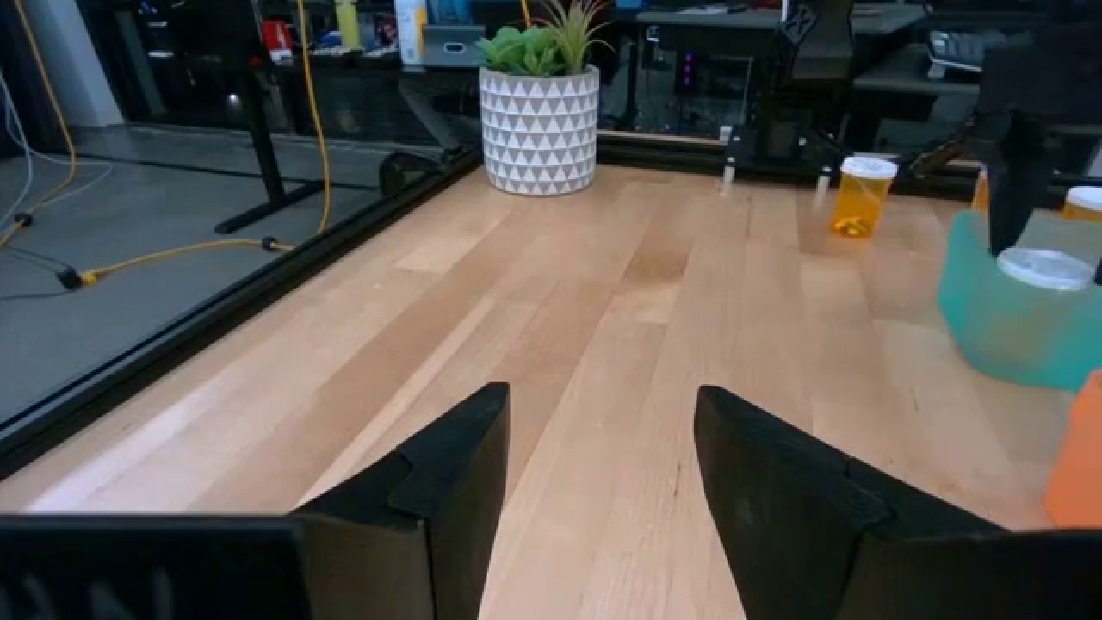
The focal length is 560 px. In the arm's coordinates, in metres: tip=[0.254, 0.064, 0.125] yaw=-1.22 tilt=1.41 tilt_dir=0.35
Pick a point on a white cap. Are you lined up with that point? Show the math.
White cap: pixel (1042, 267)
Where the gripper would land if lowered vertically: below the image
Gap right in the image ≈ 0.272 m
Gap up in the image ≈ 0.208 m
Image right, in the arm's axes = (cos(yaw), sin(yaw)) = (cos(-1.22), sin(-1.22)) = (0.344, -0.939)
Image up, in the arm's axes = (-sin(yaw), cos(yaw)) = (0.939, 0.344)
Move = gap right × image right + gap up × image up = 0.272 × (0.344, -0.939) + 0.208 × (0.939, 0.344) = (0.289, -0.184) m
New position = tip + move = (0.254, 0.064) + (0.289, -0.184) = (0.543, -0.120) m
Length of the move = √(0.289² + (-0.184)²) = 0.343 m
Lined up (within 0.02 m)? 0.343 ≥ 0.02, so no
